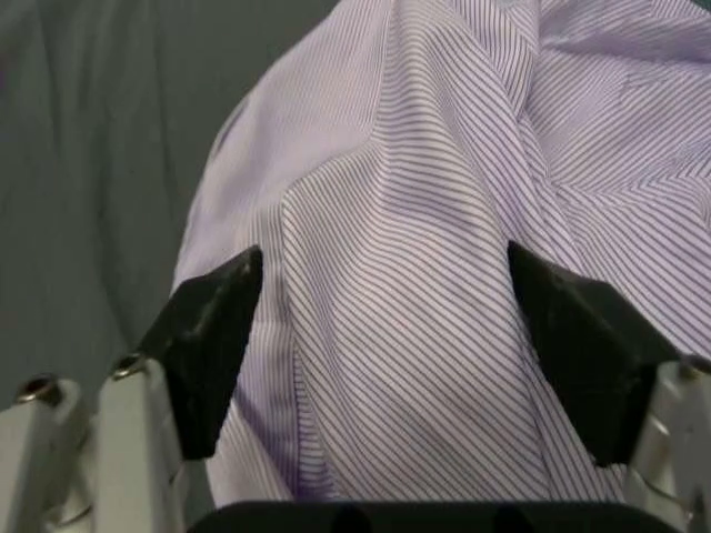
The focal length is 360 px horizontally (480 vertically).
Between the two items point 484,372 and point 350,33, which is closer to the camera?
point 484,372

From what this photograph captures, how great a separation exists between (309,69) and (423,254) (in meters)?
0.106

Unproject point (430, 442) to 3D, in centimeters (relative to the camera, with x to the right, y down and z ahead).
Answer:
(2.8, 4.7, 13.0)

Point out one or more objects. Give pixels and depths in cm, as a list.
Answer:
- shirt (443, 255): 14.1 cm

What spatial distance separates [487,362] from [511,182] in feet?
0.184

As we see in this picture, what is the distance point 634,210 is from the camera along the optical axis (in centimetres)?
14.7

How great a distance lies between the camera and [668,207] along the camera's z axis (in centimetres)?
14.3

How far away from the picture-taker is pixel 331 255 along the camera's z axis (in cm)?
15.4

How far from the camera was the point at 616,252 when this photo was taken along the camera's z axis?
0.144 meters

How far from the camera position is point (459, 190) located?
14.3 cm

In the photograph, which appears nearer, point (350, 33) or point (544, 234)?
point (544, 234)

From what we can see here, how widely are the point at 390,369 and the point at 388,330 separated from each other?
1.1cm

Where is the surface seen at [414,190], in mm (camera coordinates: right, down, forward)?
(26, -25, 152)

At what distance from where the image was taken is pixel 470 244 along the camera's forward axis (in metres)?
0.138

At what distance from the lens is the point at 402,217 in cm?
15.2

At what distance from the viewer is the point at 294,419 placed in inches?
5.89

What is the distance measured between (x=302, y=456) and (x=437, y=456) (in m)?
0.055
